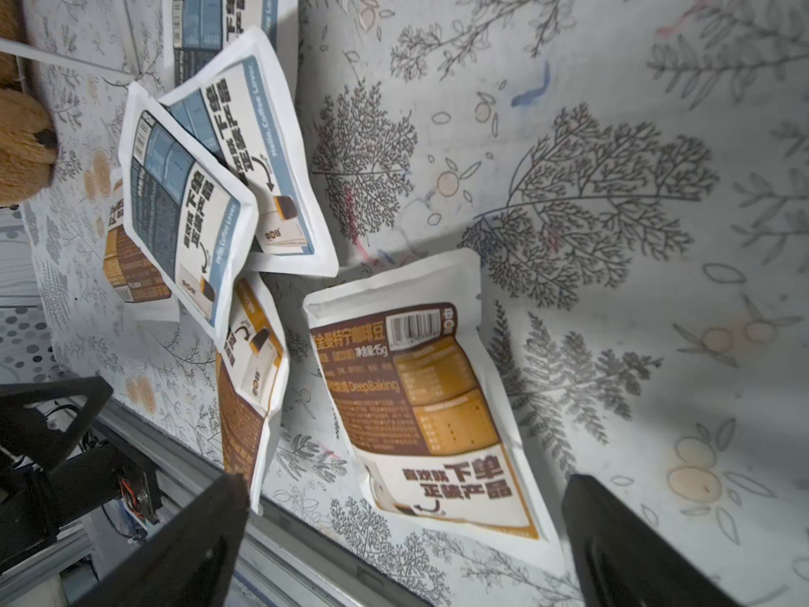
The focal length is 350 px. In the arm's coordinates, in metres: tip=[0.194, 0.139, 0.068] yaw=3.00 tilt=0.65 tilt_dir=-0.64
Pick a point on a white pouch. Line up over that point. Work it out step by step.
White pouch: at (422, 407)
Where the gripper would land: (466, 428)
Gap right in the picture ≈ -0.016 m
Gap up in the picture ≈ 0.005 m
Picture right, in the arm's axes = (cos(yaw), sin(yaw)) = (cos(3.00), sin(3.00)) = (-0.990, 0.141)
Picture up, in the arm's axes = (-sin(yaw), cos(yaw)) = (-0.141, -0.990)
Move = gap right * picture right + gap up * picture up = -0.016 * (-0.990, 0.141) + 0.005 * (-0.141, -0.990) = (0.015, -0.007) m
New position = tip + move = (0.194, 0.139) + (0.015, -0.007) = (0.209, 0.132) m
Distance to move = sqrt(0.015^2 + (-0.007)^2) = 0.017 m
Lined up before moving (within 0.02 m)? 0.017 < 0.02, so yes
